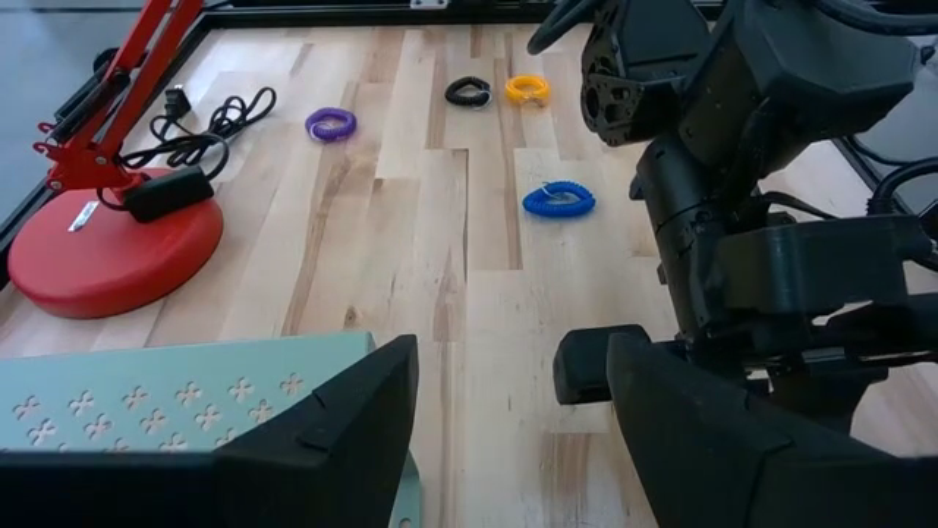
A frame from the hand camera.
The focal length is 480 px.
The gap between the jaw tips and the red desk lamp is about fifteen inches.
